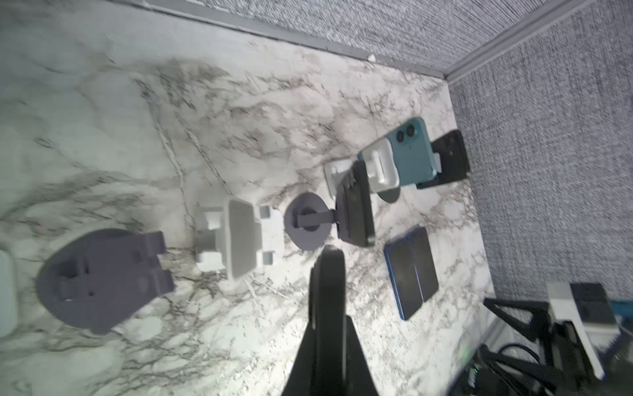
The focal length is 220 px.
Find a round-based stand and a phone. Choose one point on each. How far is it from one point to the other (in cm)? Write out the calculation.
Round-based stand: at (308, 238), depth ≈ 34.8 cm
Phone: at (407, 252), depth ≈ 46.5 cm
Gap in the image plane ≈ 20.3 cm
Depth gap = 46.5 - 34.8 = 11.7 cm
Straight-line distance = √(gap in the image plane² + depth gap²) = √(20.3² + 11.7²) = 23.4 cm
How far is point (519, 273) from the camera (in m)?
0.69
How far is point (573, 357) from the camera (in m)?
0.26
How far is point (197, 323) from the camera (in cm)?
25.4
